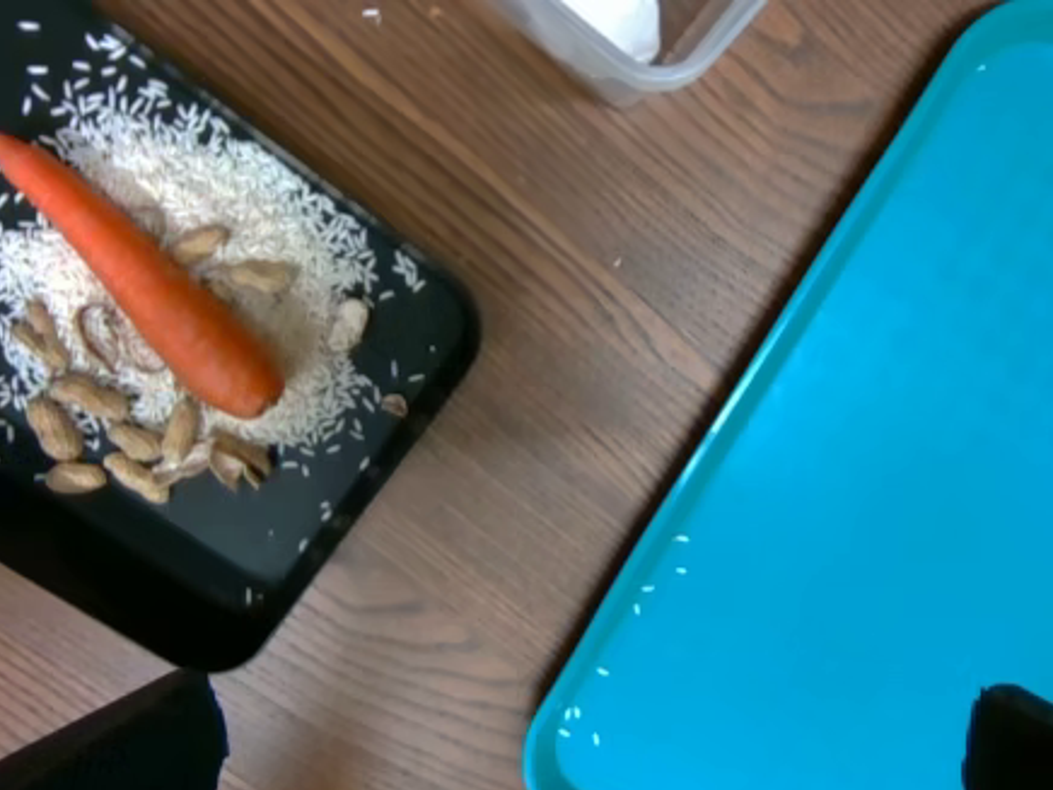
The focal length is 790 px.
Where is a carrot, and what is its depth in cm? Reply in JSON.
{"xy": [220, 363], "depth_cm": 27.8}
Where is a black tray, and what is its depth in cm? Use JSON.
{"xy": [189, 571], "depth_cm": 32.8}
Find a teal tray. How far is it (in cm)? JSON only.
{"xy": [940, 530], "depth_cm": 35.3}
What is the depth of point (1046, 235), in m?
0.329
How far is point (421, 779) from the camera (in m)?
0.362
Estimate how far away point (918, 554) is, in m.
0.354
